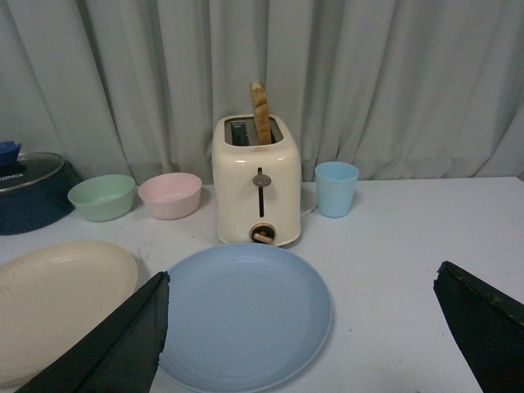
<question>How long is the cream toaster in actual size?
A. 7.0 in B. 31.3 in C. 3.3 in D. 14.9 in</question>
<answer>A</answer>
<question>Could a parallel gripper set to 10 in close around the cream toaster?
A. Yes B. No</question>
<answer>A</answer>
